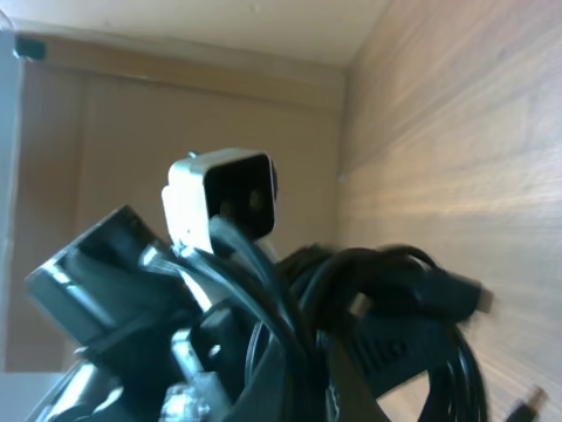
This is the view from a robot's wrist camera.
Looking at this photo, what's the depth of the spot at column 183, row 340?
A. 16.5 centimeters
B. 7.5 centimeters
A.
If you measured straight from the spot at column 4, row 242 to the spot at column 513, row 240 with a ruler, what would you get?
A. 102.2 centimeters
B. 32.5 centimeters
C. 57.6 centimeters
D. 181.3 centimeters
A.
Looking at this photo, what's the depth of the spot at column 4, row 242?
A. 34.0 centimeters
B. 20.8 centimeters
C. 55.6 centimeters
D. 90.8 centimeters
D.
